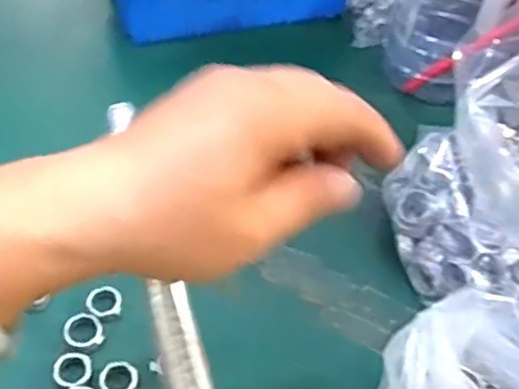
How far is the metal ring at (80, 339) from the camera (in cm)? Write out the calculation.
Edge pixels: (62, 330), (103, 330)
Real size ≈ 2.4 cm
Size in the image = 103 - 62 = 41 px
Focal length ≈ 650 px
Depth = focal length × real size / size in the image = 650 × 2.4 / 41 = 38.0 cm
